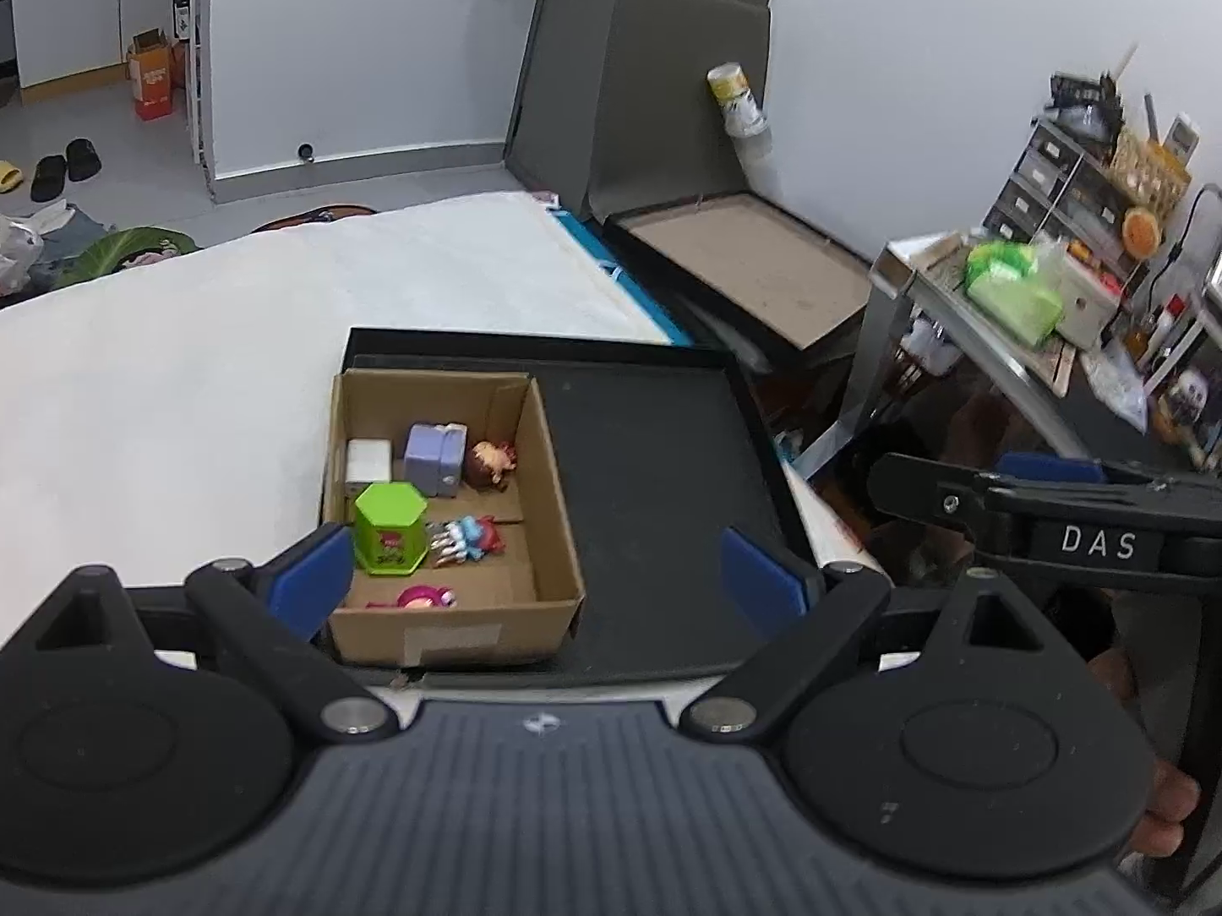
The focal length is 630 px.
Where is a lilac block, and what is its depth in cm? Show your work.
Location: (434, 458)
Endpoints: (430, 497), (436, 425)
Size in the image = sqrt((436 - 430)^2 + (497 - 425)^2) = 72 px
Real size: about 5.8 cm
Depth = focal length * real size / size in the image = 630 * 5.8 / 72 = 50.8 cm
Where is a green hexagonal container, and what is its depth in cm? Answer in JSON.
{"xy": [390, 526], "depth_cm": 41.5}
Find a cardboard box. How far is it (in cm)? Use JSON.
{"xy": [454, 511], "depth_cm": 49.3}
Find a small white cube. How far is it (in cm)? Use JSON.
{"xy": [369, 465], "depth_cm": 48.9}
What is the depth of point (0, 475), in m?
0.42
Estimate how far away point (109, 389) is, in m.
0.51
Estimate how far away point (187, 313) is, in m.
0.60
